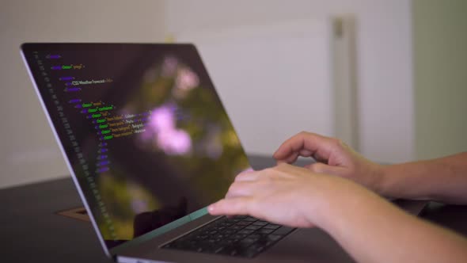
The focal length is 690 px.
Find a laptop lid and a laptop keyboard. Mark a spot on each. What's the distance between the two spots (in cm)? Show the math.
Laptop lid: at (137, 132), depth ≈ 83.9 cm
Laptop keyboard: at (232, 236), depth ≈ 77.3 cm
Difference across the image ≈ 16.4 cm
Depth difference = 83.9 - 77.3 = 6.6 cm
Straight-line distance = sqrt(difference across the image^2 + depth difference^2) = sqrt(16.4^2 + 6.6^2) = 17.7 cm
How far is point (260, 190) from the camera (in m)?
0.761
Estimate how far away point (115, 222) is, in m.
0.753
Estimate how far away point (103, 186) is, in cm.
76.3
